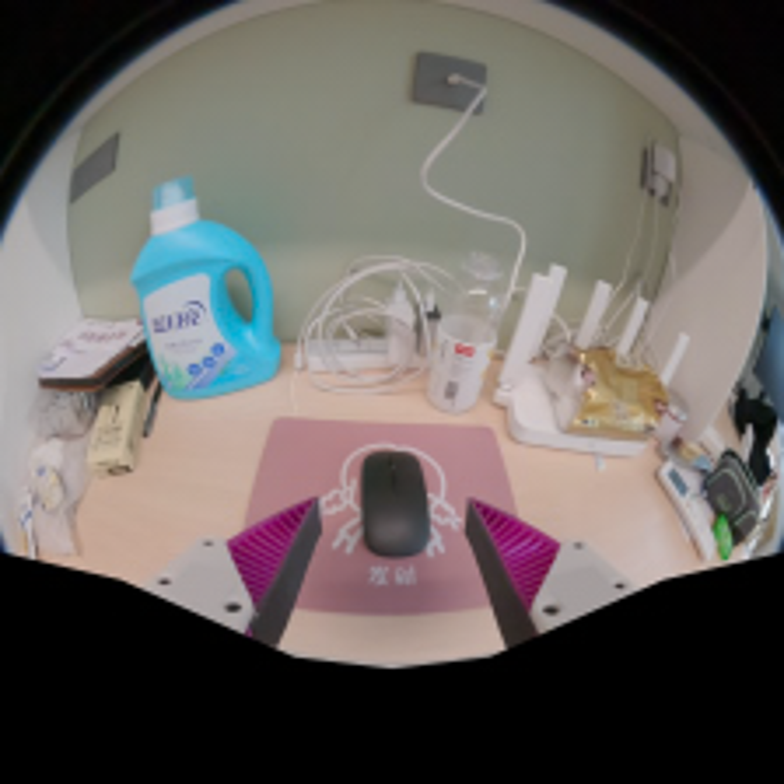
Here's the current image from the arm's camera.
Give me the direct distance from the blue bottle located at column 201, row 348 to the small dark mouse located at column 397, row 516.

283 mm

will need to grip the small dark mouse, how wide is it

53 mm

